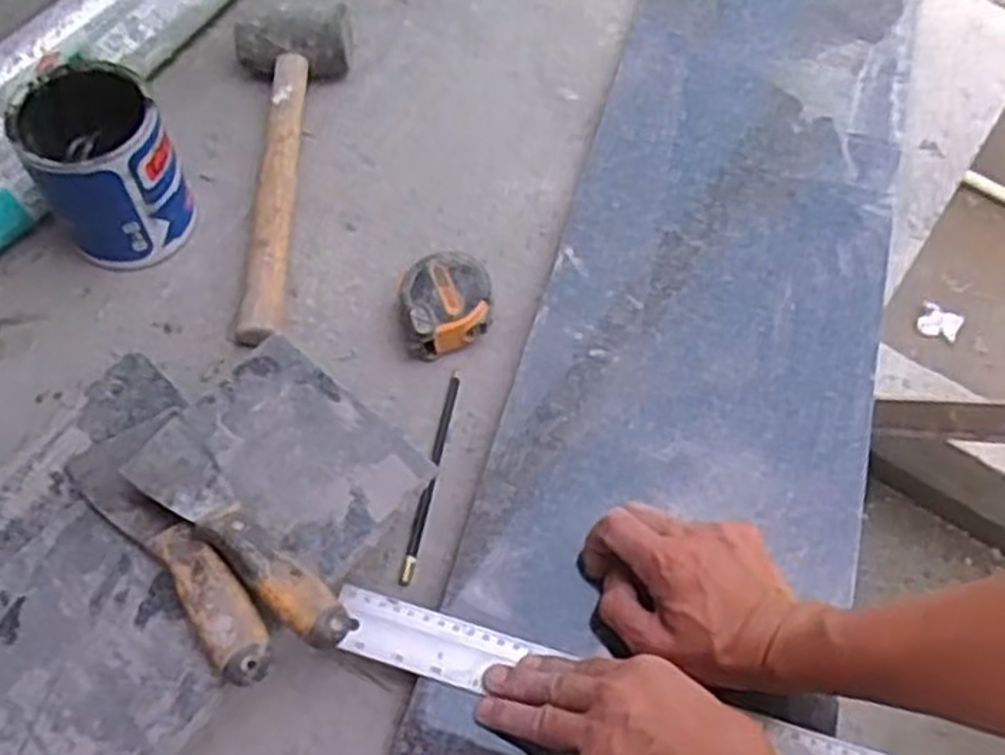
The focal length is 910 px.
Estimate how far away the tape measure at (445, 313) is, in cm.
69.7
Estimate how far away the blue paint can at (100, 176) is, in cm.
69.8
